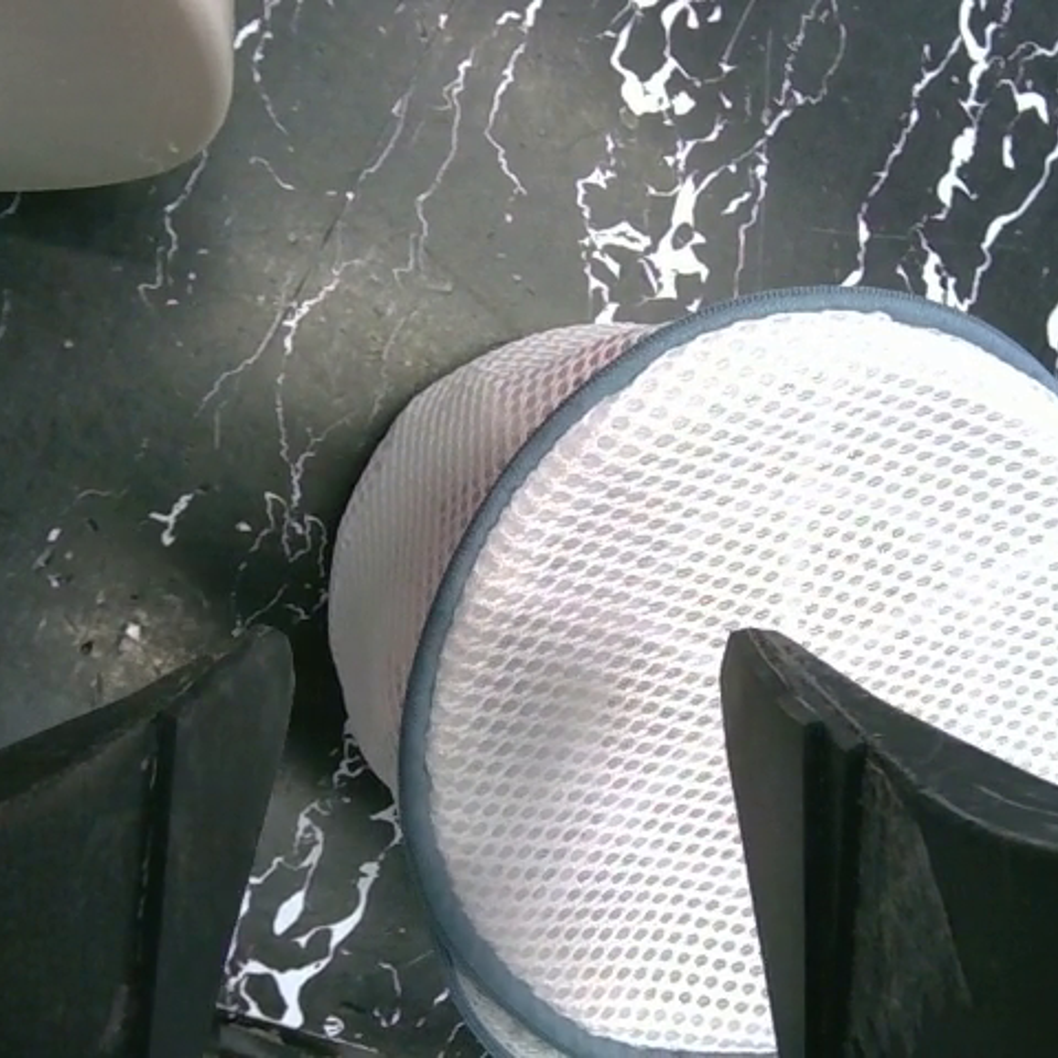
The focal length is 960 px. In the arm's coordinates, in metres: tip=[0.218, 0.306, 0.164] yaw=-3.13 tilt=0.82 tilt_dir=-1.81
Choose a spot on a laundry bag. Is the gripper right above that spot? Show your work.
Laundry bag: at (814, 598)
Spot straight below the gripper: (488, 635)
Error right in the image ≈ 0.066 m
Error up in the image ≈ 0.001 m
Image right, in the arm's axes = (cos(yaw), sin(yaw)) = (cos(-3.13), sin(-3.13)) = (-1.000, -0.012)
Image up, in the arm's axes = (-sin(yaw), cos(yaw)) = (0.012, -1.000)
Move = error right × image right + error up × image up = 0.066 × (-1.000, -0.012) + 0.001 × (0.012, -1.000) = (-0.066, -0.002) m
New position = tip + move = (0.218, 0.306) + (-0.066, -0.002) = (0.152, 0.304) m
Distance to move = √((-0.066)² + (-0.002)²) = 0.066 m
Lined up (within 0.02 m)? 0.066 ≥ 0.02, so no
